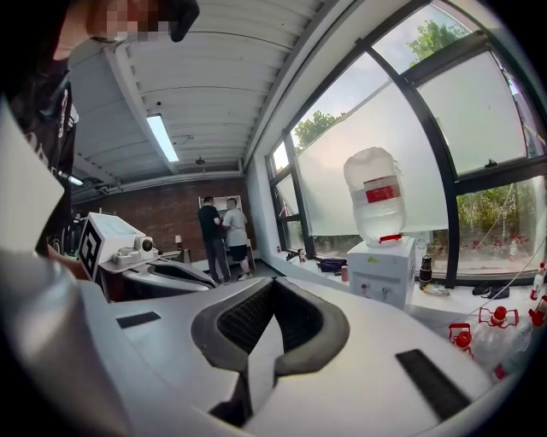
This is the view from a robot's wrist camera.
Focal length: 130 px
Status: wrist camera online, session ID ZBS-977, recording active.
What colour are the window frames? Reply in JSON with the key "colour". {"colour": "black"}
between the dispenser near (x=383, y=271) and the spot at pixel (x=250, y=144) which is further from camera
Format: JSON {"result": "spot at pixel (x=250, y=144)"}
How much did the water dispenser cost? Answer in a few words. Can't tell from the photo
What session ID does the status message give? The session ID is ZBS-977.
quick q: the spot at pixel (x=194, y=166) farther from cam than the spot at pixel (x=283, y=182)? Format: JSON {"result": true}
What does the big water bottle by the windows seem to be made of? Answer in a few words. Clear plastic
